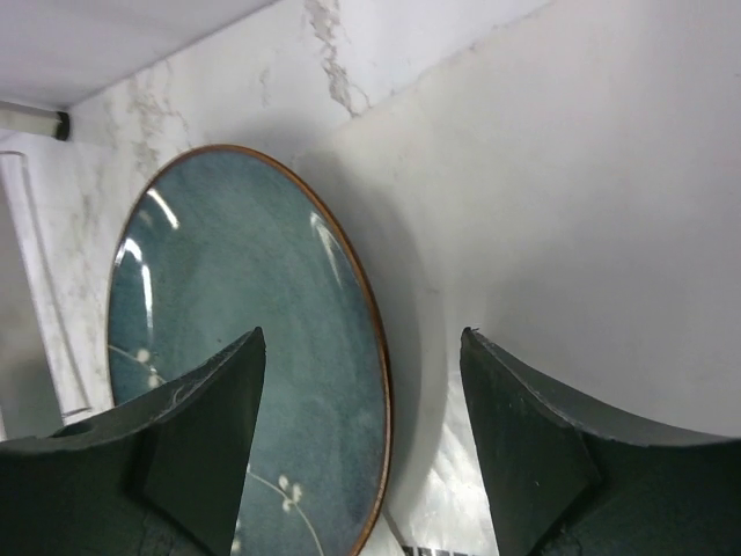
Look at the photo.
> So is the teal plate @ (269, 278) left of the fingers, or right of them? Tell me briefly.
The teal plate @ (269, 278) lies to the gripper's left.
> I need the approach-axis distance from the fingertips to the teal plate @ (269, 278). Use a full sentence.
Projected onto the approach axis, the distance from the fingertips to the teal plate @ (269, 278) comes to 5.8 centimeters.
